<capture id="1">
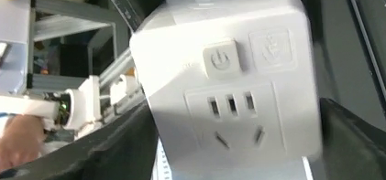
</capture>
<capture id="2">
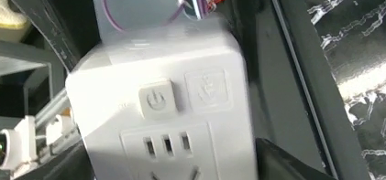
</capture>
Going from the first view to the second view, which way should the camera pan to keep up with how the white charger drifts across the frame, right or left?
Left
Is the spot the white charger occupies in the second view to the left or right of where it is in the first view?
Left
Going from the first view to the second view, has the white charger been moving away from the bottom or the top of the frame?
The top
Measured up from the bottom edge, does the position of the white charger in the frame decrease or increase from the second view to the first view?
Increase
